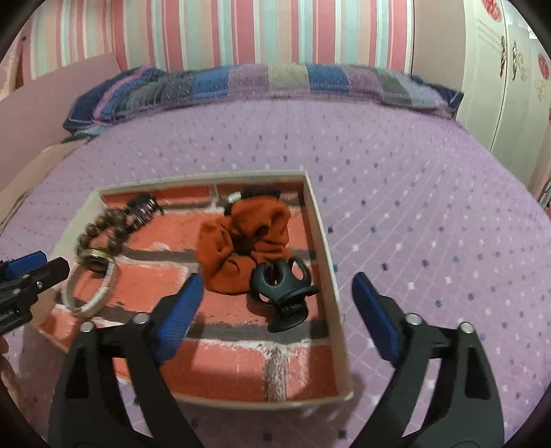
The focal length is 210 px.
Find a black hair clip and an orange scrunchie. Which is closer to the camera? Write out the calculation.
Black hair clip: pixel (274, 280), depth ≈ 15.3 cm
Orange scrunchie: pixel (247, 238), depth ≈ 18.2 cm
Comparison: 15.3 < 18.2
Answer: black hair clip
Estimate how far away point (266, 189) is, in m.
0.264
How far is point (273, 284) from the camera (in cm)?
14.9
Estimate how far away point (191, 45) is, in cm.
104.1
